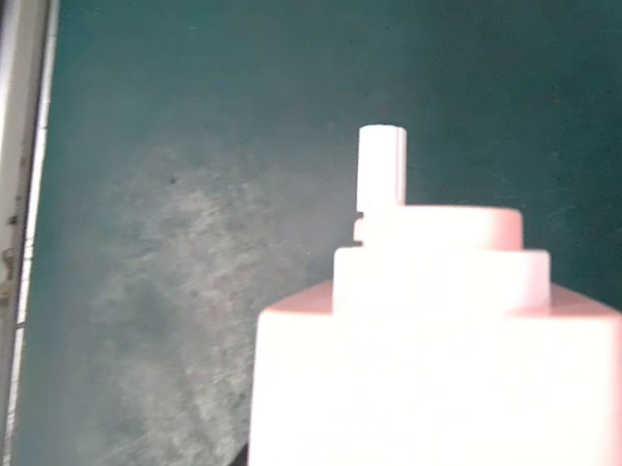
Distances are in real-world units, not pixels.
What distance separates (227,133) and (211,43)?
0.05 m

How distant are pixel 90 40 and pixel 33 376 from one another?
17.2 cm

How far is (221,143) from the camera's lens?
0.32m

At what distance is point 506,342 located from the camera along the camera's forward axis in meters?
0.08

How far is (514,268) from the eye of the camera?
79mm

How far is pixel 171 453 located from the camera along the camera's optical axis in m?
0.30

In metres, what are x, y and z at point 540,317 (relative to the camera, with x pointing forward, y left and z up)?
(0.076, -0.033, -0.011)

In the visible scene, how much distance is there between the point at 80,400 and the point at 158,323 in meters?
0.05

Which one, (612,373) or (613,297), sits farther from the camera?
(613,297)

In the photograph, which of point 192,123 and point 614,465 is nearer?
point 614,465

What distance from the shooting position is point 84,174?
13.22 inches

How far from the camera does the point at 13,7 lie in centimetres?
36.0

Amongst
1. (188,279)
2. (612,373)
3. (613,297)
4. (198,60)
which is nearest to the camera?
(612,373)

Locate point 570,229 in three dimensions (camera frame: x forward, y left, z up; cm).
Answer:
(26.4, -13.0, 0.1)

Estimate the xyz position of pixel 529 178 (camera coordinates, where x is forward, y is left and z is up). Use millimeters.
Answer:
(272, -113, 26)

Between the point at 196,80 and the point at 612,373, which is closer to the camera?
the point at 612,373

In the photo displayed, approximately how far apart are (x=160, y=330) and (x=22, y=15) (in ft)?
0.64

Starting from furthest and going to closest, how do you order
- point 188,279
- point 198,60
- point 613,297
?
point 198,60, point 188,279, point 613,297

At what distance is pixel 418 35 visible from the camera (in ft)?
0.98

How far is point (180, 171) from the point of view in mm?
321

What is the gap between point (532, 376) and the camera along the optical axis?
0.08 meters

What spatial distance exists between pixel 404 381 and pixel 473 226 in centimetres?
2.3
